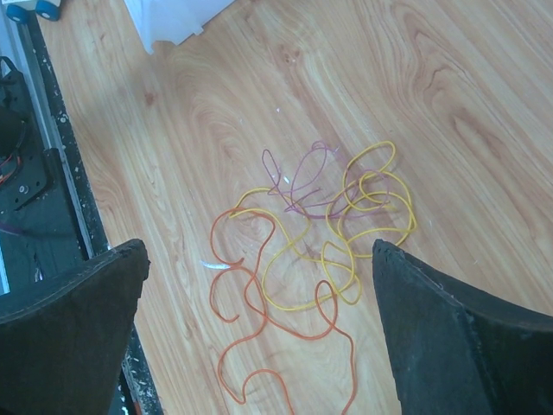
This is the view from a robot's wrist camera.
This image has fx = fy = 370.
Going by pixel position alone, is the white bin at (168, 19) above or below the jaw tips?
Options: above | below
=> above
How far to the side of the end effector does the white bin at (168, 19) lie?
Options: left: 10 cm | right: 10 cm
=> left: 10 cm
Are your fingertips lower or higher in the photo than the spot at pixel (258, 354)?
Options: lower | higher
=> higher
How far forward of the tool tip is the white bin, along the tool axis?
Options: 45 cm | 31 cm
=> 31 cm
